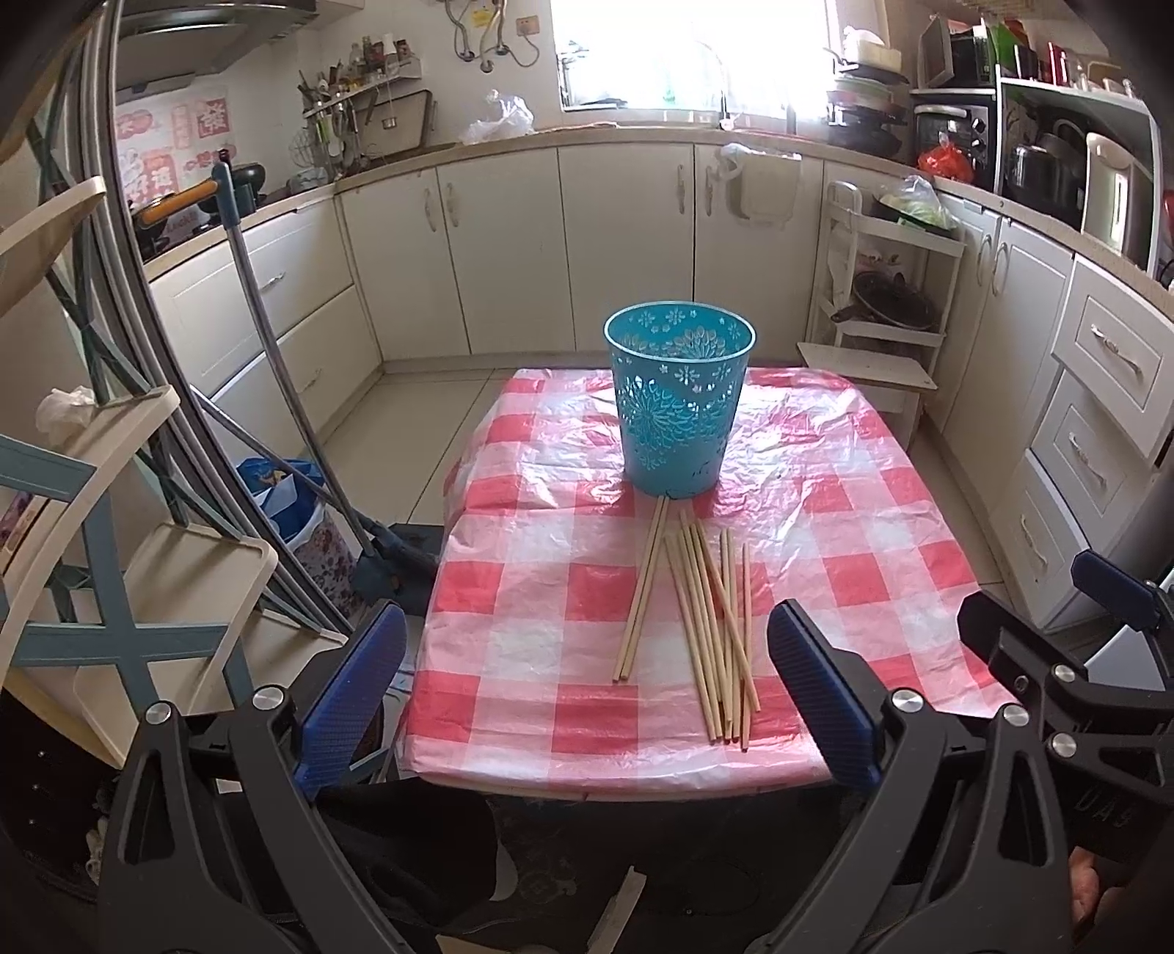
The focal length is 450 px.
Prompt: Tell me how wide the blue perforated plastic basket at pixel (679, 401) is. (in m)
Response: Looks like 0.109 m.

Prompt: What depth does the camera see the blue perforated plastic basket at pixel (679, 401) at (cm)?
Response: 35.5 cm from the camera.

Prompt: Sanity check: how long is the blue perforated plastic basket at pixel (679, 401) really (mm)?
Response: Around 191 mm, longest side.

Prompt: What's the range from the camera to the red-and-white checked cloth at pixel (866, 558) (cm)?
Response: The red-and-white checked cloth at pixel (866, 558) sits about 35.8 cm away.

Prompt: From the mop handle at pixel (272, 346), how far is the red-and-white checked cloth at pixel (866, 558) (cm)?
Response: I'd say 69.9 cm.

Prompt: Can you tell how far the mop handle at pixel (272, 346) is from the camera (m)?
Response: It's about 0.447 m away.

